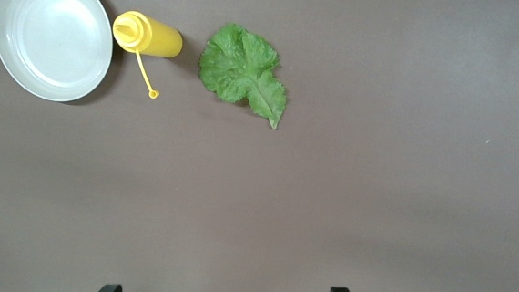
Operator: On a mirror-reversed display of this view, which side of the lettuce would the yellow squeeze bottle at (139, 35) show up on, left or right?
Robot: right
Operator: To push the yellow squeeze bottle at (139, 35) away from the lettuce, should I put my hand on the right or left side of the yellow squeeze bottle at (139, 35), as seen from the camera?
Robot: right
